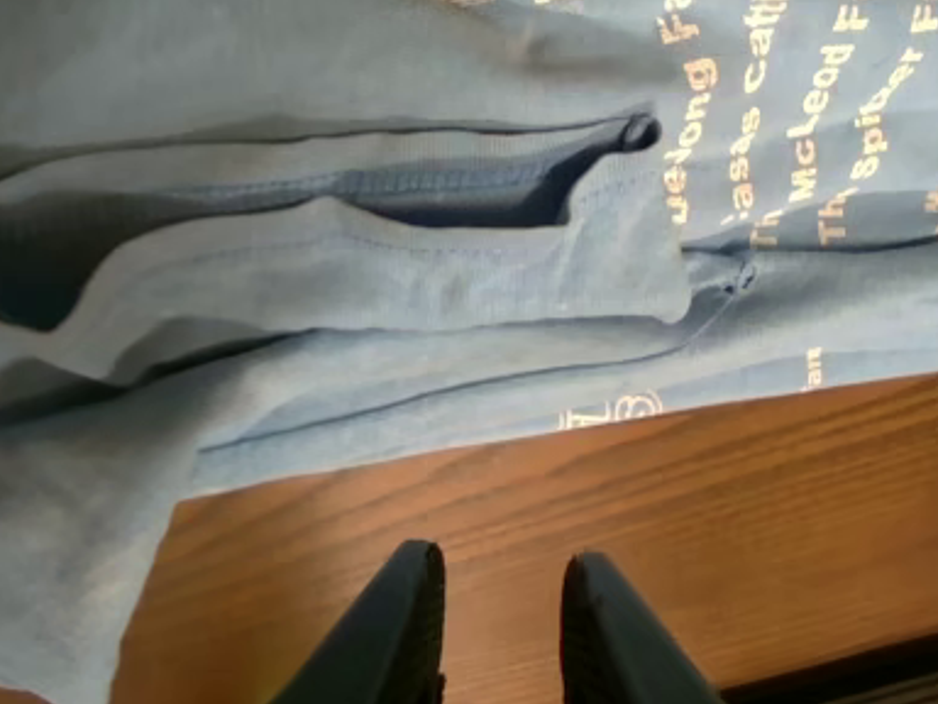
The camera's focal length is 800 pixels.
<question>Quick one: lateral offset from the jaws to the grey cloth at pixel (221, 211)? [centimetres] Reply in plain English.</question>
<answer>It comes to 6.0 cm left.</answer>
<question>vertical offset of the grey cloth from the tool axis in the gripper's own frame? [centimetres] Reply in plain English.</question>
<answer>1.6 cm up in the tool frame.</answer>
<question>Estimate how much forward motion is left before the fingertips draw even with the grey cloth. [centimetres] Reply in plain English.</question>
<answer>8.7 cm from the fingertips.</answer>
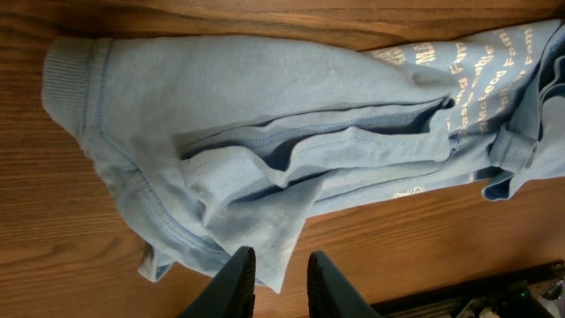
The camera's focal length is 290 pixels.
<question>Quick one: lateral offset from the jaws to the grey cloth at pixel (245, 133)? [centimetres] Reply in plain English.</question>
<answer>It comes to 2.2 cm left.</answer>
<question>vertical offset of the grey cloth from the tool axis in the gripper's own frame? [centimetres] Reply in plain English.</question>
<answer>1.0 cm up in the tool frame.</answer>
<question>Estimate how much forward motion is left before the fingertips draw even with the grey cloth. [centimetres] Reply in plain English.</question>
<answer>9.1 cm from the fingertips.</answer>
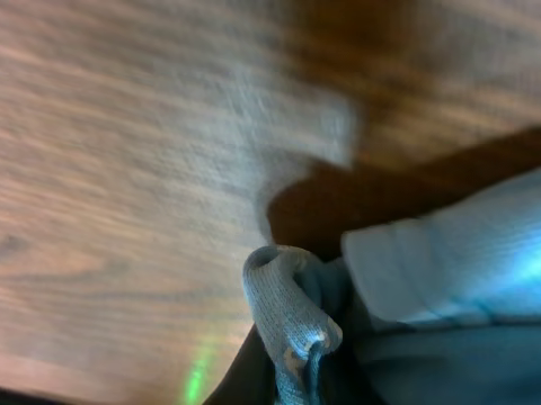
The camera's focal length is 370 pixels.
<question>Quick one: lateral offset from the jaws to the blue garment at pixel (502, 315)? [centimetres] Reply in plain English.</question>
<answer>It comes to 4.2 cm right.</answer>
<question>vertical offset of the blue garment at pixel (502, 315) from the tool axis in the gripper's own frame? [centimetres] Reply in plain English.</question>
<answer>1.9 cm up in the tool frame.</answer>
